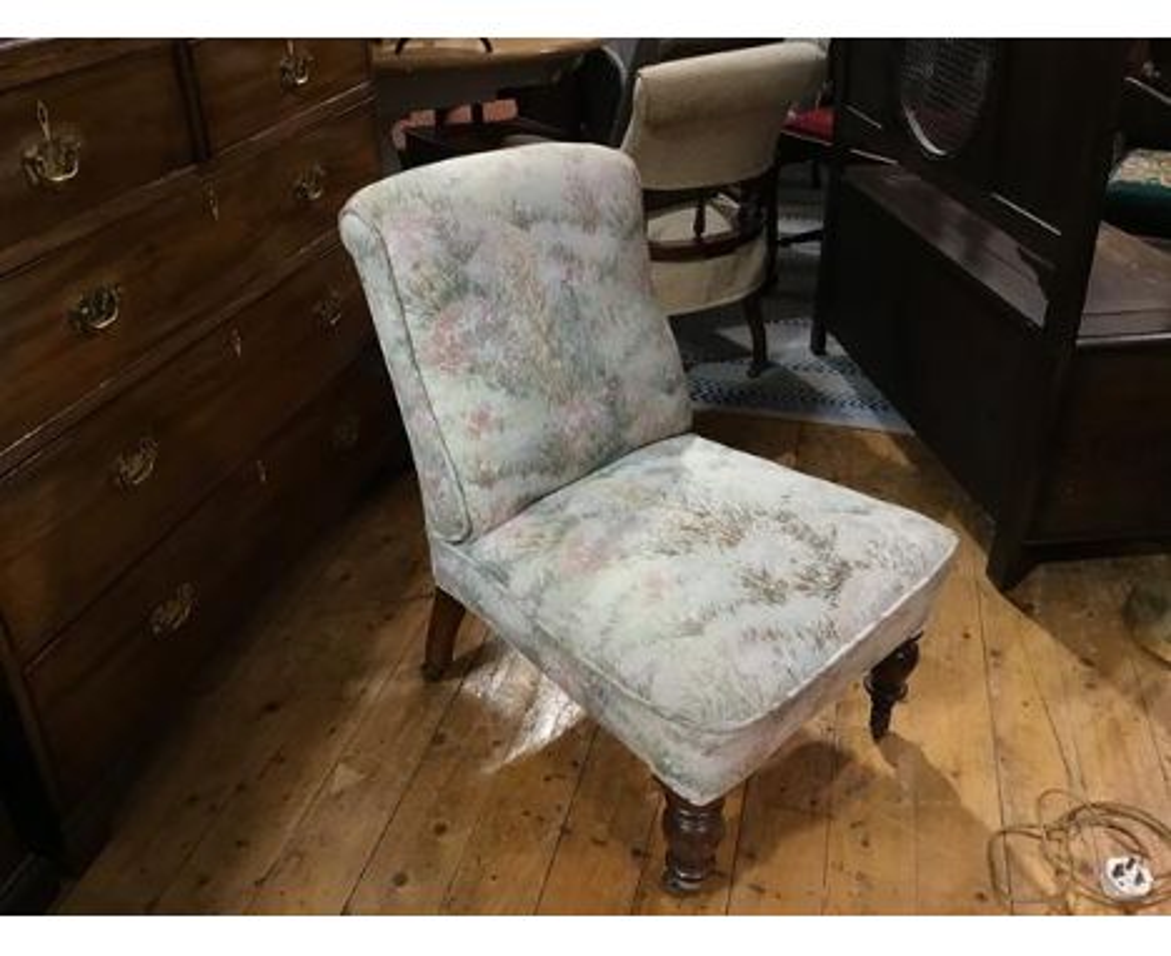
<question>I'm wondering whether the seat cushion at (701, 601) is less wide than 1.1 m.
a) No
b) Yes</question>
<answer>b</answer>
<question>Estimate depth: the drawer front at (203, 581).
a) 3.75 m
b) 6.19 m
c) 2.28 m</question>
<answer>c</answer>
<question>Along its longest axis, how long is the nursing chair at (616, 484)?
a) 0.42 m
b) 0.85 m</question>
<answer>b</answer>
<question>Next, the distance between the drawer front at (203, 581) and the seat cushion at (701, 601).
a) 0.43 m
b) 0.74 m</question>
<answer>b</answer>
